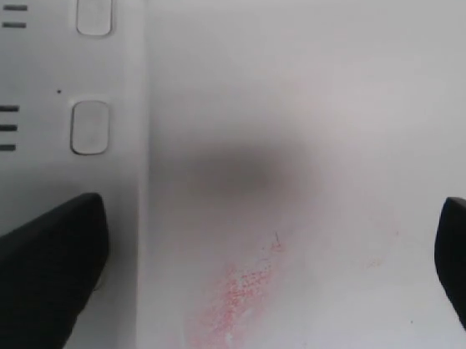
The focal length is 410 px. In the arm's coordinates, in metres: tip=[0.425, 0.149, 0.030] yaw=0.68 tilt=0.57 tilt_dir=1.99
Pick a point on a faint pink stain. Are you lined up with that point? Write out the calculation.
Faint pink stain: at (242, 290)
Going straight down, the gripper lands at: (248, 236)
Offset right in the image ~ -0.002 m
Offset up in the image ~ -0.020 m
Image right, in the arm's axes = (cos(yaw), sin(yaw)) = (cos(0.68), sin(0.68)) = (0.778, 0.629)
Image up, in the arm's axes = (-sin(yaw), cos(yaw)) = (-0.629, 0.778)
Move = offset right * image right + offset up * image up = -0.002 * (0.778, 0.629) + (-0.020) * (-0.629, 0.778) = (0.011, -0.017) m
Goal = tip + move = (0.425, 0.149) + (0.011, -0.017) = (0.436, 0.132) m
Distance to move = sqrt(0.011**2 + (-0.017)**2) = 0.02025 m
Lined up (within 0.02 m)? 0.02025 >= 0.02, so no
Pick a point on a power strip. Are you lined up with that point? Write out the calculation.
Power strip: at (50, 64)
Going straight down, the gripper lands at: (248, 236)
Offset right in the image ~ -0.073 m
Offset up in the image ~ 0.058 m
Image right, in the arm's axes = (cos(yaw), sin(yaw)) = (cos(0.68), sin(0.68)) = (0.778, 0.629)
Image up, in the arm's axes = (-sin(yaw), cos(yaw)) = (-0.629, 0.778)
Move = offset right * image right + offset up * image up = -0.073 * (0.778, 0.629) + 0.058 * (-0.629, 0.778) = (-0.093, -0.001) m
Goal = tip + move = (0.425, 0.149) + (-0.093, -0.001) = (0.332, 0.148) m
Distance to move = sqrt((-0.093)**2 + (-0.001)**2) = 0.093 m
Lined up (within 0.02 m)? 0.093 >= 0.02, so no
